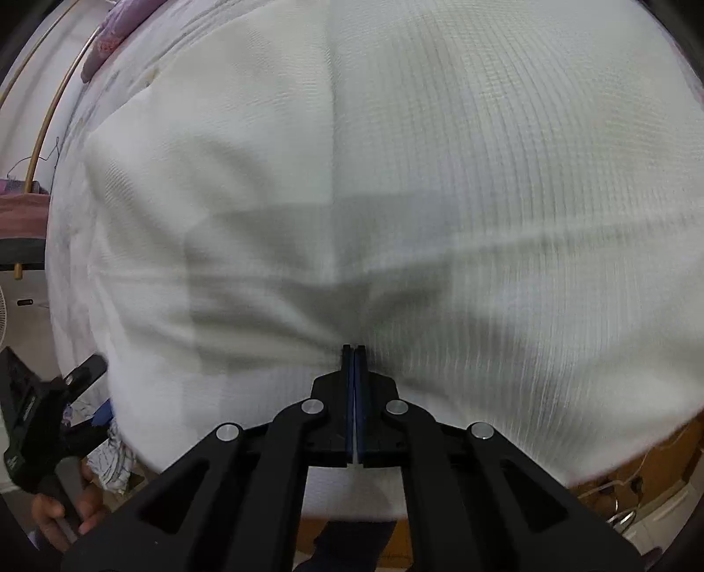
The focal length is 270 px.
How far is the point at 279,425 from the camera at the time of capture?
6.8cm

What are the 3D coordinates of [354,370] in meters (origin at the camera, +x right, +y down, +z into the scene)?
(0.002, 0.032, 0.102)

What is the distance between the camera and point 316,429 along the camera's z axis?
0.073 metres

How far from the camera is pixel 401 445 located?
6.7 cm

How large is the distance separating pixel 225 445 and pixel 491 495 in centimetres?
6.9

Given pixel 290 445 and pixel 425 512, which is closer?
pixel 425 512

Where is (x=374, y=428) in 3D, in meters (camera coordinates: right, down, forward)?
(0.007, 0.042, 0.073)

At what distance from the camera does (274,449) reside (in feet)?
0.193

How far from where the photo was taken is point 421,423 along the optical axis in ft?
0.228

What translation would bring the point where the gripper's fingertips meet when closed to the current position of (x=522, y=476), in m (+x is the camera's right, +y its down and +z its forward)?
(0.044, 0.012, -0.083)

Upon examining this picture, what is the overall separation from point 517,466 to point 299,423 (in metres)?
0.062

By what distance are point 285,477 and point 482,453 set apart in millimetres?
51

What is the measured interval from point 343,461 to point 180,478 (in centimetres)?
4.6

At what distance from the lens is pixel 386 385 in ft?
0.308

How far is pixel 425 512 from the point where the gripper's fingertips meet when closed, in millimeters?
91

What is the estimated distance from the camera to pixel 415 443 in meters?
0.062

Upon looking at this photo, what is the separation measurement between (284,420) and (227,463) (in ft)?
0.073

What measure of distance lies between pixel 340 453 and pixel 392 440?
0.051ft

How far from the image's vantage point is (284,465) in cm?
5.4

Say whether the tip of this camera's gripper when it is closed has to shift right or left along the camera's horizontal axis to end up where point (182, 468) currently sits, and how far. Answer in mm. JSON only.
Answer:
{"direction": "left", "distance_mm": 45}

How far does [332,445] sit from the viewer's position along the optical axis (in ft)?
0.218

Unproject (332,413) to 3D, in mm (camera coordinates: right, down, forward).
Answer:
(-5, 40, 79)
